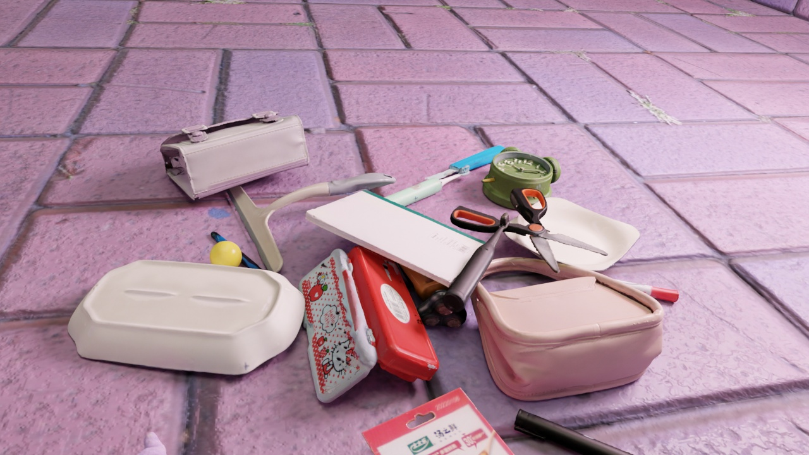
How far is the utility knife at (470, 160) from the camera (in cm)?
104.4
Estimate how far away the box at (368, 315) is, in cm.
67.2
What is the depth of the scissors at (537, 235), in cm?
81.7
